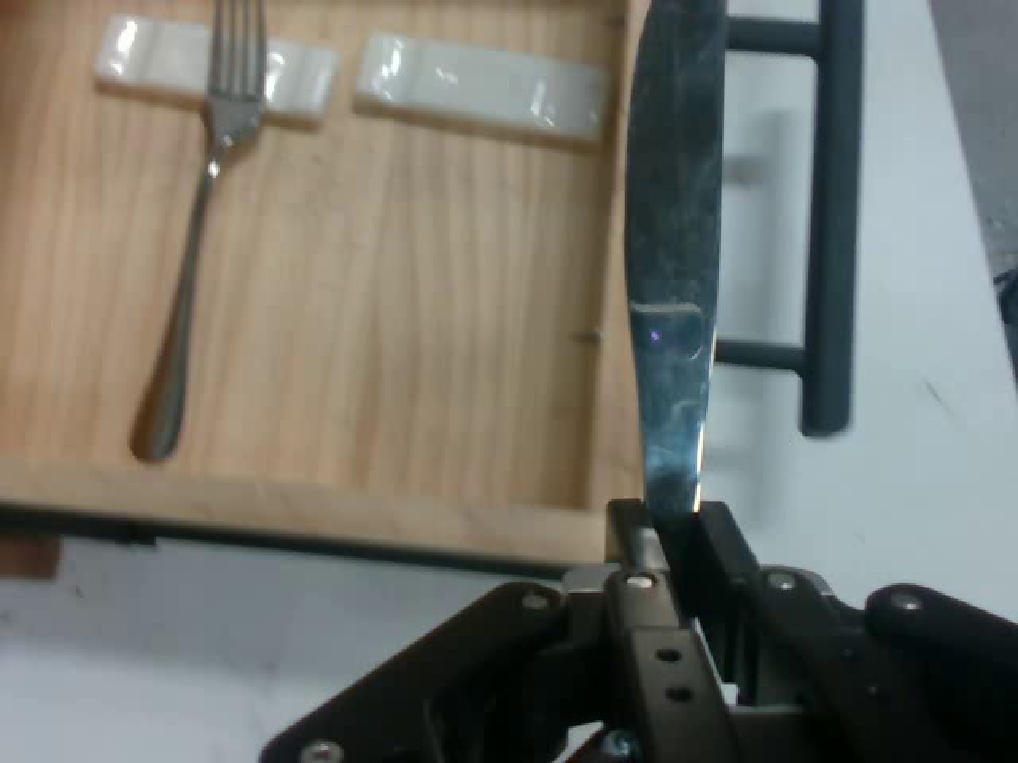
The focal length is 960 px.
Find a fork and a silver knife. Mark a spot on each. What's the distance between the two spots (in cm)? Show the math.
Fork: pixel (234, 104), depth ≈ 43.6 cm
Silver knife: pixel (676, 107), depth ≈ 17.0 cm
Gap across the image ≈ 17.1 cm
Depth gap = 43.6 - 17.0 = 26.6 cm
Total distance = √(gap across the image² + depth gap²) = √(17.1² + 26.6²) = 31.6 cm
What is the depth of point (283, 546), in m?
0.392
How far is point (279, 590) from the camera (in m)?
0.399
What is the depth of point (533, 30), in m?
0.443
